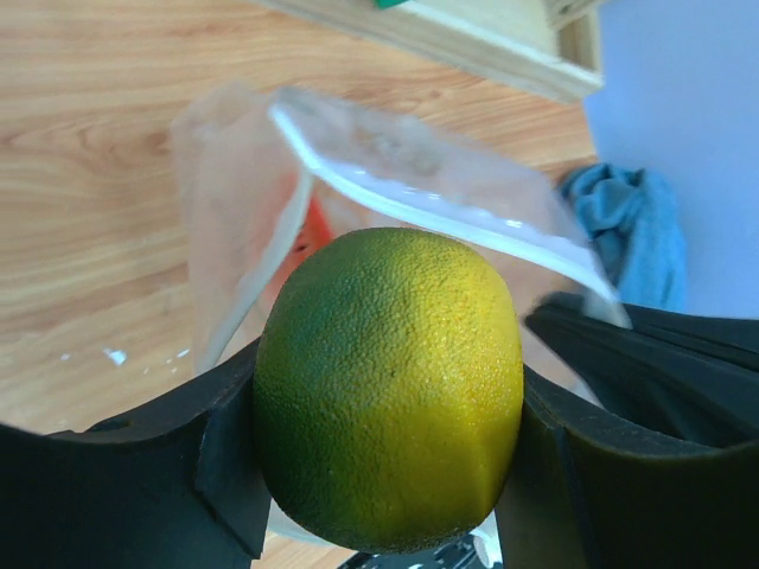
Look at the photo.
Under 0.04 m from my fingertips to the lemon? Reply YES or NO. NO.
